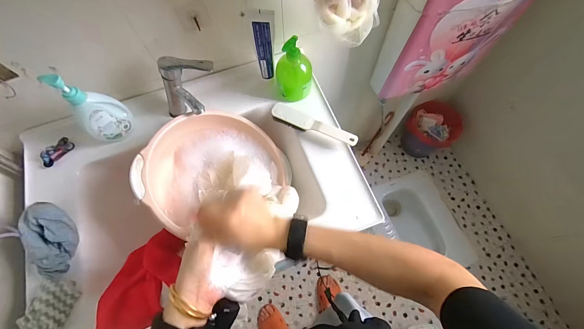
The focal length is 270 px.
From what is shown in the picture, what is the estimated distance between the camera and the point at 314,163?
60.8 centimetres

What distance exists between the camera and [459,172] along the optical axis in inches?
55.48

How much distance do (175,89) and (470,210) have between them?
142.2 centimetres

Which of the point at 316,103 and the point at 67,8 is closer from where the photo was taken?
the point at 67,8

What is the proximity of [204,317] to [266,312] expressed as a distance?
1.002m

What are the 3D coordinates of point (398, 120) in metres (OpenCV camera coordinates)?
(0.458, -0.191, 1.147)

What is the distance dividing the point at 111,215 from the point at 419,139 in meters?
1.255

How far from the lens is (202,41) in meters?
0.576

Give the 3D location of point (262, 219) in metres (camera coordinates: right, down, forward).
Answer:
(-0.039, 0.072, 0.351)

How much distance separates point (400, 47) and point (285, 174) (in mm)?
455

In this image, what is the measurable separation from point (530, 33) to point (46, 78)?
1.531m

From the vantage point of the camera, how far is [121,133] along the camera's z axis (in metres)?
0.609

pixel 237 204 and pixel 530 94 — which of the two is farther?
pixel 530 94

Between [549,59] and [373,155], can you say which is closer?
[549,59]

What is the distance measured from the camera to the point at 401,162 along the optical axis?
1454mm

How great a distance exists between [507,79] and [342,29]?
1.186 metres

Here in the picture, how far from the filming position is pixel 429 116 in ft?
4.188

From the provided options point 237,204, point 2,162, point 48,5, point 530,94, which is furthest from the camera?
point 530,94

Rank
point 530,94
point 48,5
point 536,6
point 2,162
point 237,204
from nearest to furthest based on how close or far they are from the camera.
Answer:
1. point 237,204
2. point 48,5
3. point 2,162
4. point 536,6
5. point 530,94

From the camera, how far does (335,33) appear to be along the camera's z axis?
461mm

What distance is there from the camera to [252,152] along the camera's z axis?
666mm

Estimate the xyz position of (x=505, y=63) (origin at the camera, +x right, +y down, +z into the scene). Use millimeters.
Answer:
(954, -451, 1188)

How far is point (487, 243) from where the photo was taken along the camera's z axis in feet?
4.181
